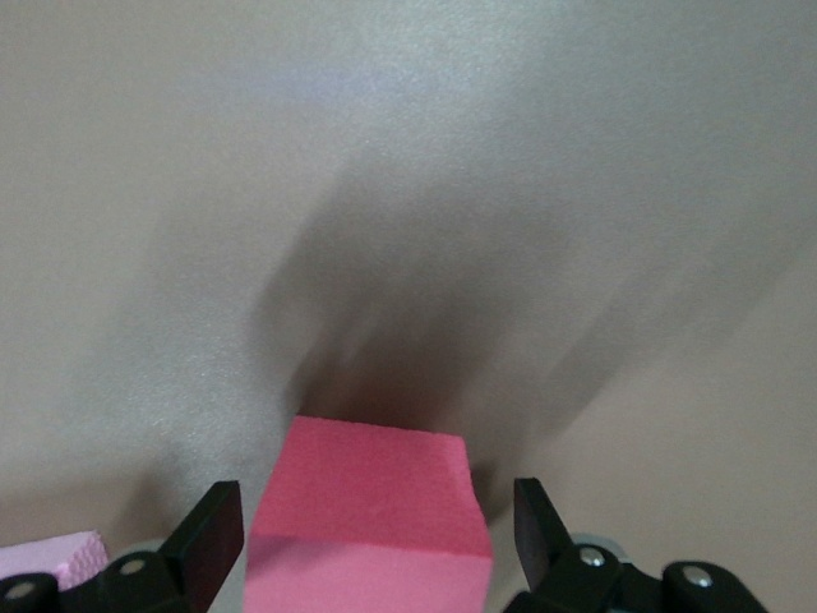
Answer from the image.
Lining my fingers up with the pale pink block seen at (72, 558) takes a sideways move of 4.2 in left.
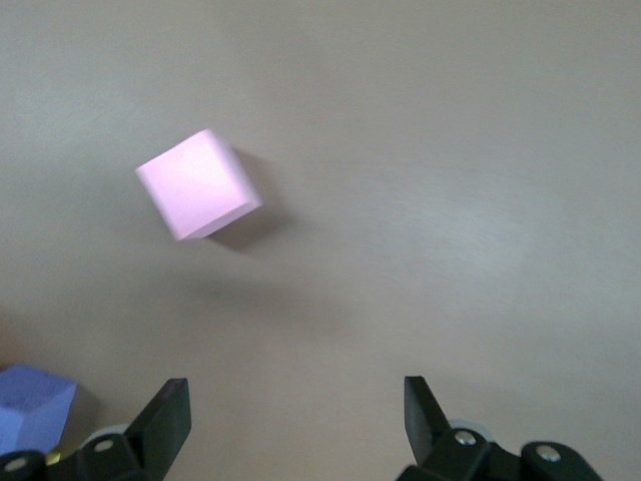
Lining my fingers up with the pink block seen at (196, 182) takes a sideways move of 3.2 in left.
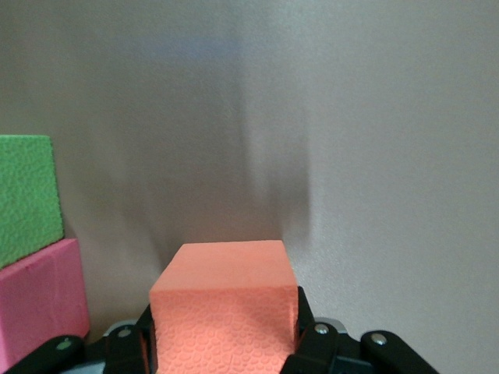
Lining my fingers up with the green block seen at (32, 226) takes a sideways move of 4.0 in left.
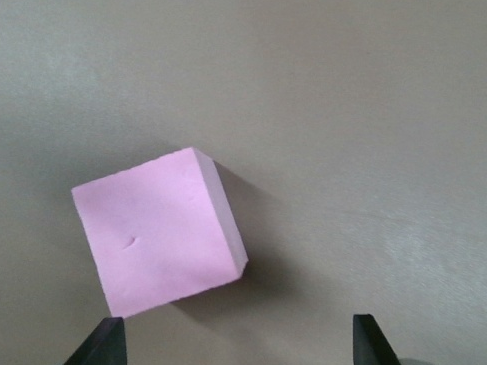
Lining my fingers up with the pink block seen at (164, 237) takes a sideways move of 1.3 in left.
